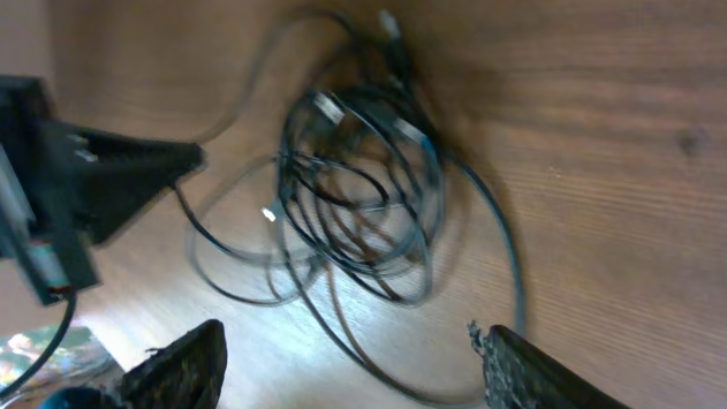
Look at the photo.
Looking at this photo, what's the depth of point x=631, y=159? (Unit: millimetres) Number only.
143
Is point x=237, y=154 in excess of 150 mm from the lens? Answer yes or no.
yes
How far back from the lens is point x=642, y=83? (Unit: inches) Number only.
5.4
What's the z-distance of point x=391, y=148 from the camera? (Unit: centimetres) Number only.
20.8
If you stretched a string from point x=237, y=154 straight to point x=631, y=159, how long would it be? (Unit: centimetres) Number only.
26.5
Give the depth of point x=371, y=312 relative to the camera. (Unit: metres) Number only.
0.234
